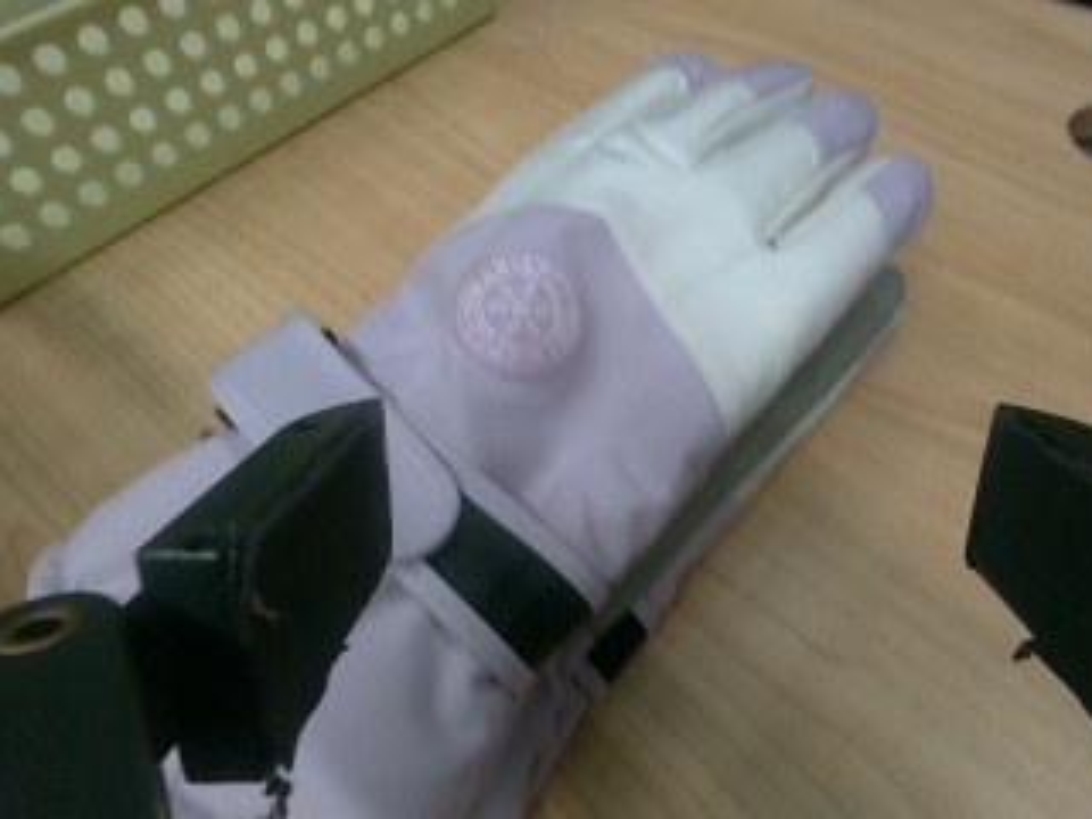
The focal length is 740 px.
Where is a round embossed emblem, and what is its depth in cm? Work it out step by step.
Location: (516, 312)
Edge pixels: (466, 287), (579, 343)
Size in the image = √((579 − 466)² + (343 − 287)²) = 126 px
Real size ≈ 2.8 cm
Depth = focal length × real size ÷ size in the image = 740 × 2.8 ÷ 126 = 16.4 cm
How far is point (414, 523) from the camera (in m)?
0.138
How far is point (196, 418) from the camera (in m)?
0.244
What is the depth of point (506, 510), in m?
0.143
